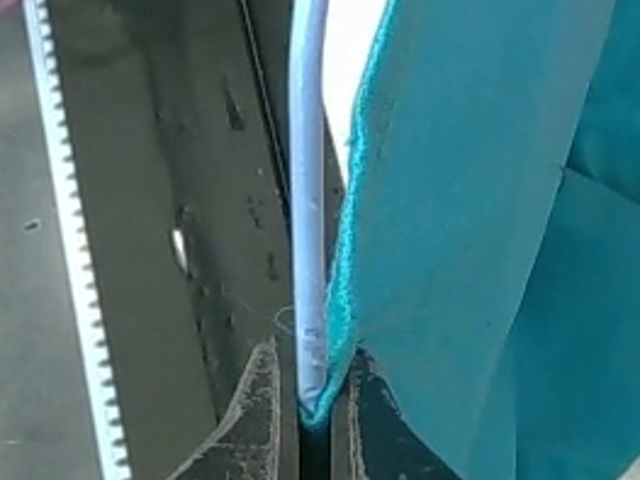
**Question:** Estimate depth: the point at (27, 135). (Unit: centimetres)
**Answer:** 55.9 cm.

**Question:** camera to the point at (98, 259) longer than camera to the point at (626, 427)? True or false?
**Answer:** True.

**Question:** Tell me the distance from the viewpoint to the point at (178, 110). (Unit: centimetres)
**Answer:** 54.3 cm.

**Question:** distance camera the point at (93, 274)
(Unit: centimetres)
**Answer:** 53.4 cm.

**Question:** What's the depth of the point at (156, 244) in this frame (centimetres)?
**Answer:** 53.0 cm.

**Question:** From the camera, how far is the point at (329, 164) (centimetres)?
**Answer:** 52.3 cm.

